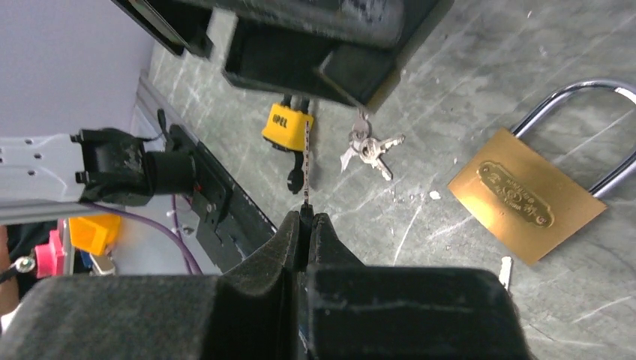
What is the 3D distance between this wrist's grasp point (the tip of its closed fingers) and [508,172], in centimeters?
12.2

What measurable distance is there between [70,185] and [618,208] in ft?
1.51

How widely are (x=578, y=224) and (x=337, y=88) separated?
0.503 feet

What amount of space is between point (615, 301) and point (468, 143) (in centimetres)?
11.5

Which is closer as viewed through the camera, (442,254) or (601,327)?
(601,327)

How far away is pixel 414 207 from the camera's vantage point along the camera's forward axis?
24.7 cm

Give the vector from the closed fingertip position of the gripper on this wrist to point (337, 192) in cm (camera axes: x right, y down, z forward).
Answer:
(1.9, -0.6, 15.0)

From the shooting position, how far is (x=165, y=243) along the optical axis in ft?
1.90

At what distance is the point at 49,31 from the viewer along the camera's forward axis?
0.51 m

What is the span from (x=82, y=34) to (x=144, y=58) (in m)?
0.10

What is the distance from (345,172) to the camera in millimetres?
292

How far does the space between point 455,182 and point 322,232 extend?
0.13m

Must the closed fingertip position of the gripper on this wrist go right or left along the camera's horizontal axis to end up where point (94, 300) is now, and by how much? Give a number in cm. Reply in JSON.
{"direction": "left", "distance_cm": 1.7}

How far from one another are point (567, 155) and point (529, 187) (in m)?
0.03

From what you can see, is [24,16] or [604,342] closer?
[604,342]

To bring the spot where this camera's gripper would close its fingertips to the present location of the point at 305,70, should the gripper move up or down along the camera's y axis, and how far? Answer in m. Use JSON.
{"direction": "up", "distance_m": 0.069}

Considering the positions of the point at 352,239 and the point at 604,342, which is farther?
the point at 352,239

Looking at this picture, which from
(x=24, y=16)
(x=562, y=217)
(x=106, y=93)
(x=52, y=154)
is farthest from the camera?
(x=106, y=93)

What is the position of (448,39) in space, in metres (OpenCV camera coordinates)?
(0.087, -0.097, 0.226)

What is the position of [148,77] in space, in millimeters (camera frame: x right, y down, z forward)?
(-336, -193, 617)

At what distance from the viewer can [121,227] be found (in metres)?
0.75

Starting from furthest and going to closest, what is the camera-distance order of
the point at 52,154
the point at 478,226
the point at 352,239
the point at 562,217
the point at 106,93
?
the point at 106,93 > the point at 52,154 > the point at 352,239 > the point at 478,226 > the point at 562,217

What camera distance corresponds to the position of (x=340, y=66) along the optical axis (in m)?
0.10

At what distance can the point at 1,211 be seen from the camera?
0.58 meters

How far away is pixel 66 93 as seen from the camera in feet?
1.88

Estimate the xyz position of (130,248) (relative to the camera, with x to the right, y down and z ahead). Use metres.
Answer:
(-0.424, 0.154, 0.710)

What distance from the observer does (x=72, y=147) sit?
1.162ft
